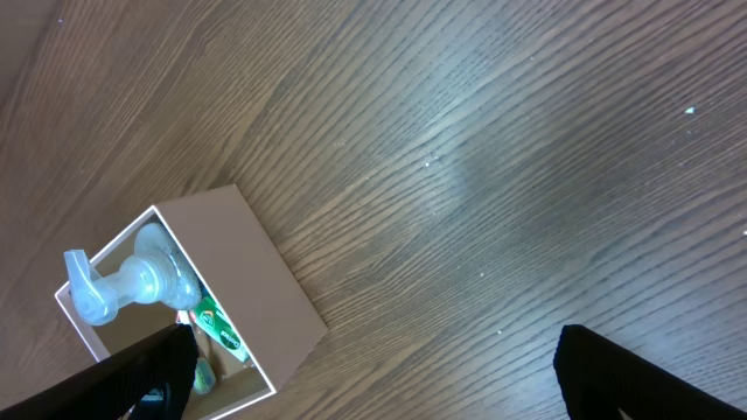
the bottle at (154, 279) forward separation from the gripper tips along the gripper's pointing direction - 7.0 inches.
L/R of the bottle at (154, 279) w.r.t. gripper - Left.
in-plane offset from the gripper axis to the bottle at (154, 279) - 6.9 inches to the left / 4.2 inches down.
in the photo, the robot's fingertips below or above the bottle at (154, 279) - Below.
